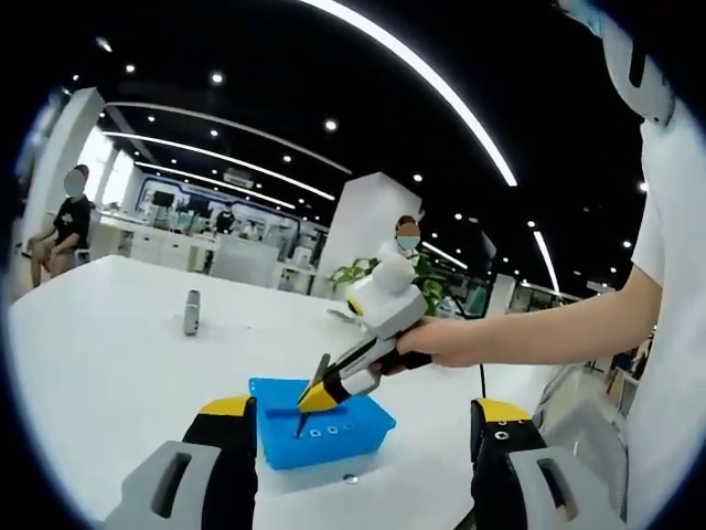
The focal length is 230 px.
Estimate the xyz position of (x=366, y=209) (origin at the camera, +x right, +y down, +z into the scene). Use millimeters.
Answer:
(8, -989, 2875)

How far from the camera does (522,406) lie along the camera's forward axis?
482 mm

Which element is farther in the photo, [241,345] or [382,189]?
[382,189]

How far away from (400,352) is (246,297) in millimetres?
752

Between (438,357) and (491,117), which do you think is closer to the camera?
(438,357)

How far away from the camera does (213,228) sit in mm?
3964

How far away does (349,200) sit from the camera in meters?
3.279

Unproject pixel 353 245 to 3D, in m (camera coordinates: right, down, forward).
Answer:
(-0.158, -0.513, 2.901)

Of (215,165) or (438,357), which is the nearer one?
(438,357)

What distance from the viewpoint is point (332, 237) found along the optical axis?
336.1 cm

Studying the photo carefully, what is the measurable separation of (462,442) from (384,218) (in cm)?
289.7

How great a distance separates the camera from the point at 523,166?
1.743 m

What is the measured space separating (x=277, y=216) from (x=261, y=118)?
259.5 cm

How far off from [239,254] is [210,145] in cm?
330.2

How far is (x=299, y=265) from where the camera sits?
3086 mm

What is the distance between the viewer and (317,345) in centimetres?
59.6

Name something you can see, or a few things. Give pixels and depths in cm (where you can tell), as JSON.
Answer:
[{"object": "tweezers", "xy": [321, 367]}, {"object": "single washer", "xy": [350, 480], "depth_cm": 19.7}, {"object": "blue container", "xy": [277, 451], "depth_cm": 17.3}]

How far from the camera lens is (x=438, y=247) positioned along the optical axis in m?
4.288
